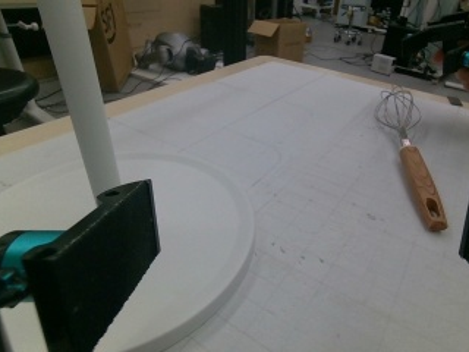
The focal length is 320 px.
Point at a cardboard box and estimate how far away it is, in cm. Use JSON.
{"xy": [280, 33], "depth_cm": 251.9}
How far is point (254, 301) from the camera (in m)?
0.205
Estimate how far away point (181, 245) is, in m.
0.226
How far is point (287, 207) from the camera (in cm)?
29.2
